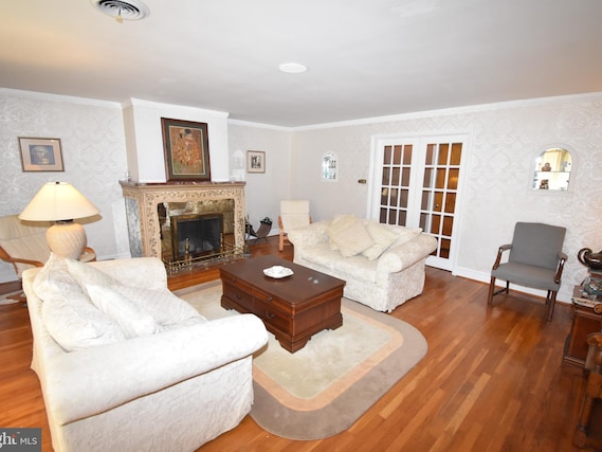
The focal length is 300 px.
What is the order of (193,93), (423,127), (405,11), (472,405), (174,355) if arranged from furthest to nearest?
1. (423,127)
2. (193,93)
3. (472,405)
4. (405,11)
5. (174,355)

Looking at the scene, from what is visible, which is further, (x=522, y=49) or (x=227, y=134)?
(x=227, y=134)

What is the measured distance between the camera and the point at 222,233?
17.4 ft

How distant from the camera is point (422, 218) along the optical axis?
4.84 meters

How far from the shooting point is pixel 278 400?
2.01m

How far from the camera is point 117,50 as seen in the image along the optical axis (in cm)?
237

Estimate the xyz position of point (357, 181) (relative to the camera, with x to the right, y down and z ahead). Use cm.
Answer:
(106, -84, 560)

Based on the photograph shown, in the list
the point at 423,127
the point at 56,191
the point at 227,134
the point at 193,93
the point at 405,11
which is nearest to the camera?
the point at 405,11

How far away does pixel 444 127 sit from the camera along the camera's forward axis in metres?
4.33

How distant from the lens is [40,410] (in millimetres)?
1938

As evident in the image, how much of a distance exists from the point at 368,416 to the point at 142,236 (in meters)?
3.84

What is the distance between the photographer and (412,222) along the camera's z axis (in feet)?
16.2

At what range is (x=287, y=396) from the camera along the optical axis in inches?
80.5

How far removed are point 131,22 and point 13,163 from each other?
128 inches

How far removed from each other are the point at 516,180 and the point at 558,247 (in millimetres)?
944

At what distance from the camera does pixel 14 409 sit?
1936mm

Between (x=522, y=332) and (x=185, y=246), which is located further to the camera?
(x=185, y=246)

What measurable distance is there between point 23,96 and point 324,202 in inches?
189

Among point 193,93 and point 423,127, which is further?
point 423,127

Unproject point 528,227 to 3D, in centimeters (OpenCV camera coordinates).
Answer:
(281, 1, 361)

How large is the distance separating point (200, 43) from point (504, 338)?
3.66m

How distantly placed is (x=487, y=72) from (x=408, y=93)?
0.92m

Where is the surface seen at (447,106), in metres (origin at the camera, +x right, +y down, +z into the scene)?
(2.04, -1.67, 4.10)
